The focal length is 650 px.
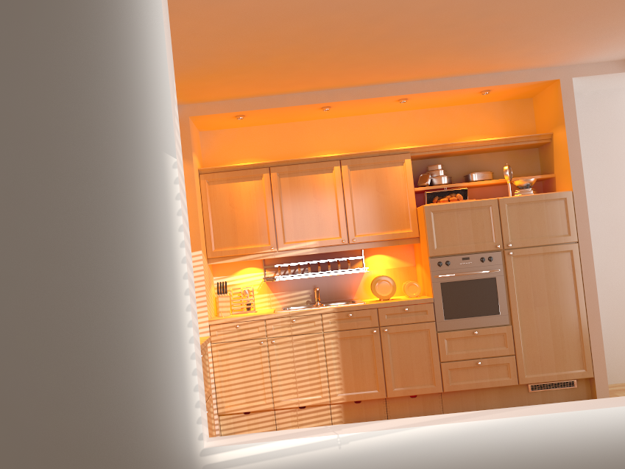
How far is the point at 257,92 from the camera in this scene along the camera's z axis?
5.11m

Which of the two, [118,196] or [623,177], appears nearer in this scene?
[118,196]

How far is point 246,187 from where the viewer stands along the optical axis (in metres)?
5.50

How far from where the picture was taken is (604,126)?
5.95m

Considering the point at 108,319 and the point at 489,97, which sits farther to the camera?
the point at 489,97

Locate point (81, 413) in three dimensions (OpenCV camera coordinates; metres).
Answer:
(-0.59, 0.46, 1.64)

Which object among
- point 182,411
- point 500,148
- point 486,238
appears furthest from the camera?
point 500,148

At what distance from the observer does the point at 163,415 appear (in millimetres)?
1641

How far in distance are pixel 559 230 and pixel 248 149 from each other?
270 centimetres

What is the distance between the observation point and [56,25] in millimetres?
1678

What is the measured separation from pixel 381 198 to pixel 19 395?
418cm

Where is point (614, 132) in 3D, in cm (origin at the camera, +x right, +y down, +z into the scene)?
(269, -91, 595)

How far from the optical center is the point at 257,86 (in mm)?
4943

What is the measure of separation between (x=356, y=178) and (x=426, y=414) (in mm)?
2011

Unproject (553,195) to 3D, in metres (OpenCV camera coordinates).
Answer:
(1.92, -0.31, 5.30)

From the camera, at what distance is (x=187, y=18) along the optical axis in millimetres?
3483

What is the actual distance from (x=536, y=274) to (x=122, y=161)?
430 cm

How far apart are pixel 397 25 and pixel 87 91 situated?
2684 millimetres

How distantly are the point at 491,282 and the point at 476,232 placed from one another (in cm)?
41

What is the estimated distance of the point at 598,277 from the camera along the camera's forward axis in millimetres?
5888

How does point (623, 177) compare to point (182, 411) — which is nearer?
point (182, 411)

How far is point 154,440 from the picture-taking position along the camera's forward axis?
5.38 feet

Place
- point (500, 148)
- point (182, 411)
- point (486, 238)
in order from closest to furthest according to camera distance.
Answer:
point (182, 411) → point (486, 238) → point (500, 148)
